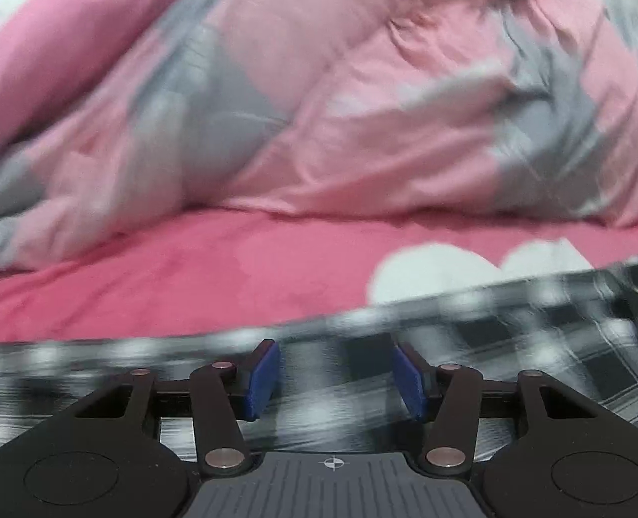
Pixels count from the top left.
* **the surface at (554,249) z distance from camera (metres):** 0.246
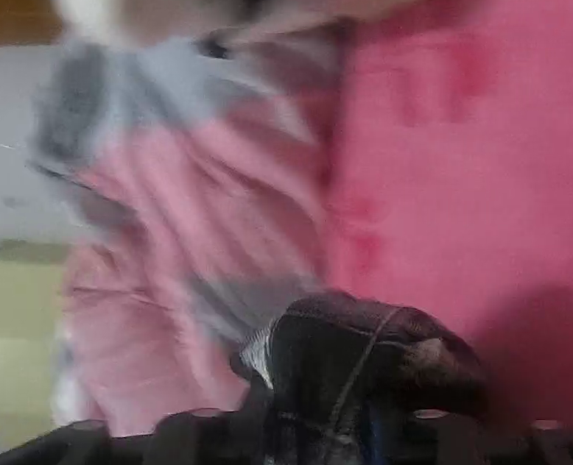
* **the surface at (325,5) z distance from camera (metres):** 0.253
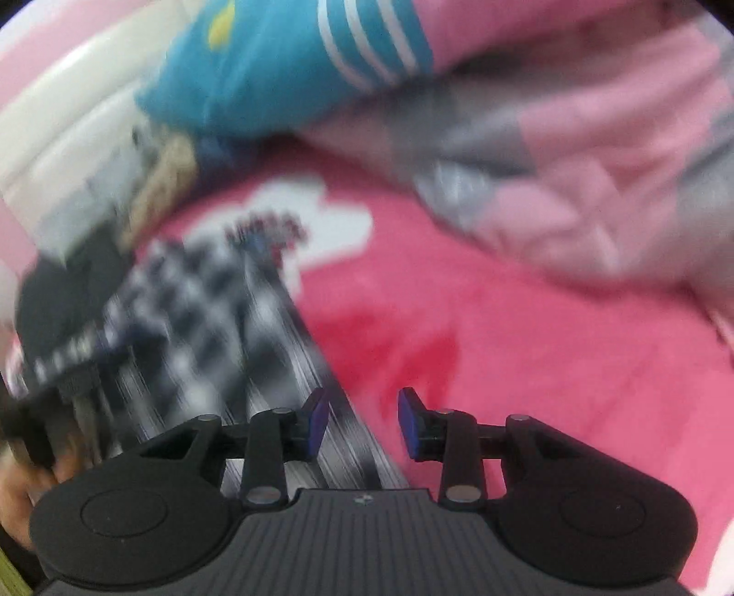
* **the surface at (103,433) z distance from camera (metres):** 0.244
